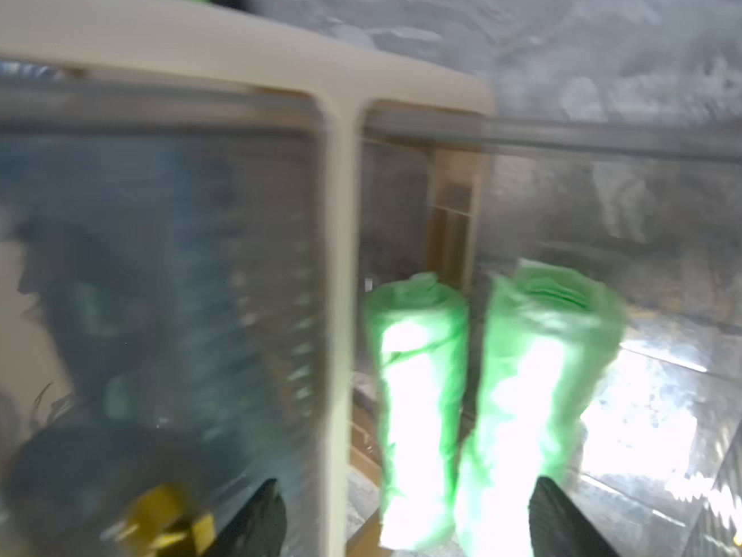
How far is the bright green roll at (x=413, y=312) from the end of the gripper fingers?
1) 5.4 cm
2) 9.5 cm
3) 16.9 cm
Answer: 1) 5.4 cm
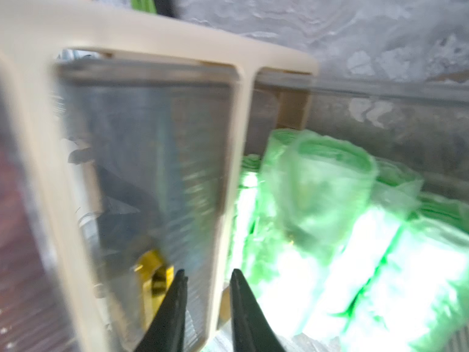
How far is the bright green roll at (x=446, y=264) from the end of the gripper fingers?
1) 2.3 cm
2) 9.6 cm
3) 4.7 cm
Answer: 2) 9.6 cm
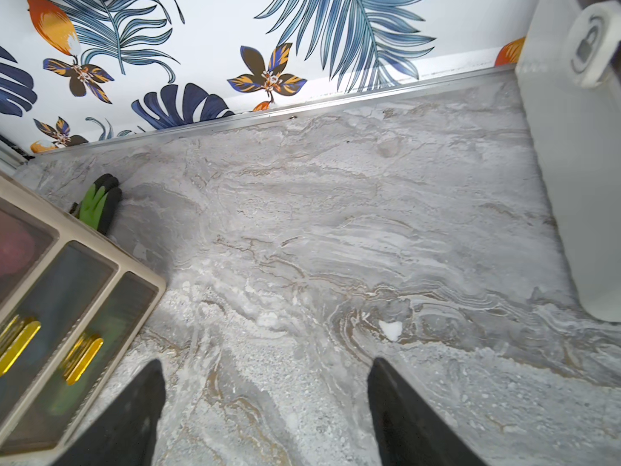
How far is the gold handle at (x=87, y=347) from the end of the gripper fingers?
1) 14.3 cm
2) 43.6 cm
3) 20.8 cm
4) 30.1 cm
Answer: 4) 30.1 cm
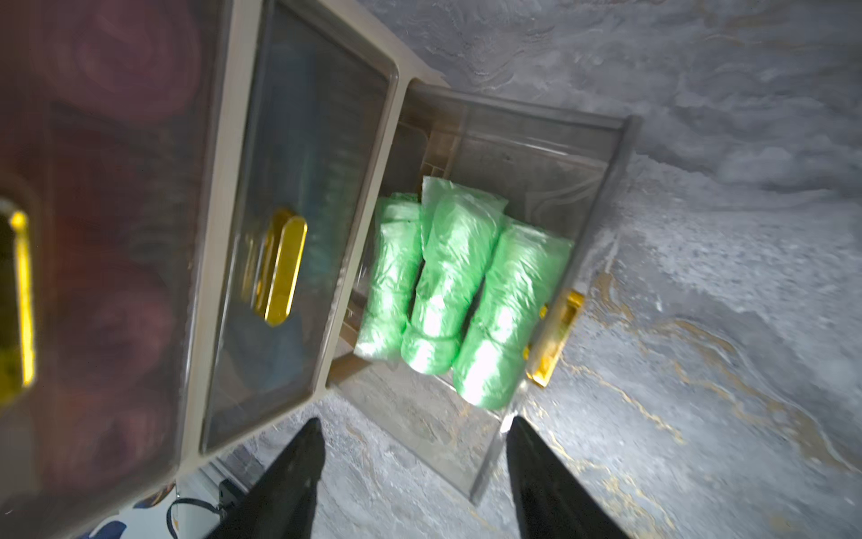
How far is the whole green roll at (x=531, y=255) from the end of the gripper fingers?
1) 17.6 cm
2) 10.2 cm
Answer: 2) 10.2 cm
